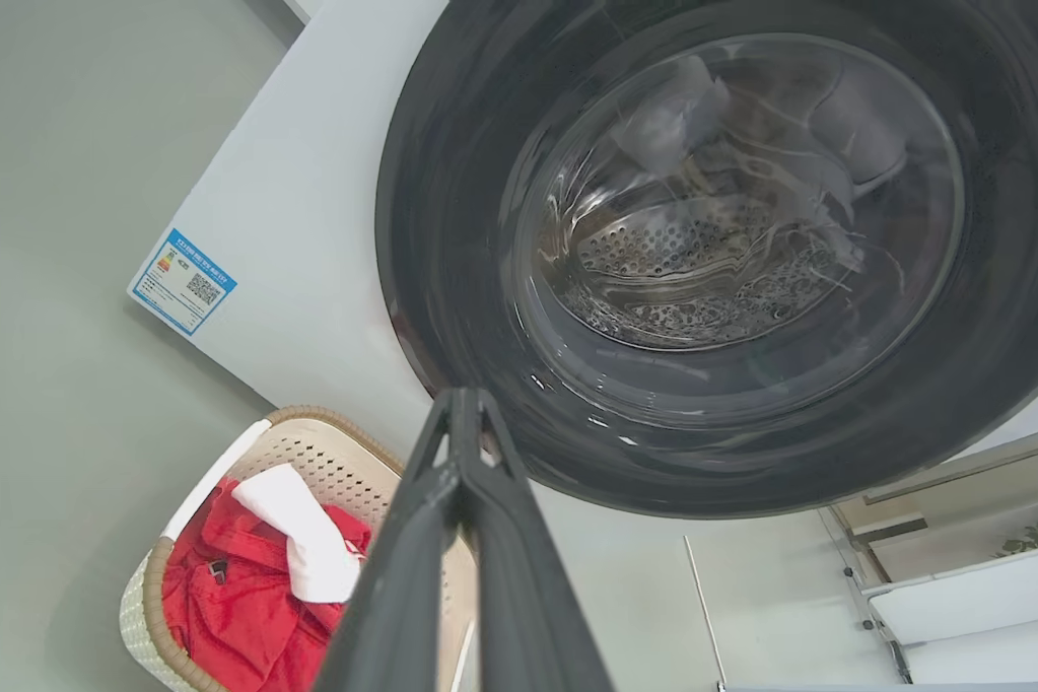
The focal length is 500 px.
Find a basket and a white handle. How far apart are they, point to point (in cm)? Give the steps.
Basket: pixel (304, 437), depth ≈ 45.9 cm
White handle: pixel (259, 427), depth ≈ 40.2 cm
Offset across the image ≈ 2.4 cm
Depth offset = 45.9 - 40.2 = 5.7 cm
Total distance = √(offset across the image² + depth offset²) = √(2.4² + 5.7²) = 6.2 cm
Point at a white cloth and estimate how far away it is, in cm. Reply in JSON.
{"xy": [273, 493], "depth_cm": 44.1}
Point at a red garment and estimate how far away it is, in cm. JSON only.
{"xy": [255, 635], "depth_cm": 40.6}
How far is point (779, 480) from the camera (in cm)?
44.7
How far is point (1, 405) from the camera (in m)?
0.407
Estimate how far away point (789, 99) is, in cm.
29.7
